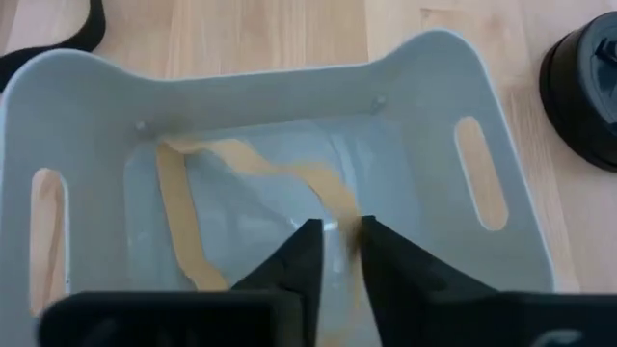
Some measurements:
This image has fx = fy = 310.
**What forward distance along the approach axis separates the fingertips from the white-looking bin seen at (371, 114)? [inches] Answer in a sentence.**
The along-axis distance from the fingertips to the white-looking bin seen at (371, 114) works out to 5 inches.

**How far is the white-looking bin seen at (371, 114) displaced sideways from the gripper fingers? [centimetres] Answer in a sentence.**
The TCP must translate sideways to align with the white-looking bin seen at (371, 114), by 3 centimetres to the right.

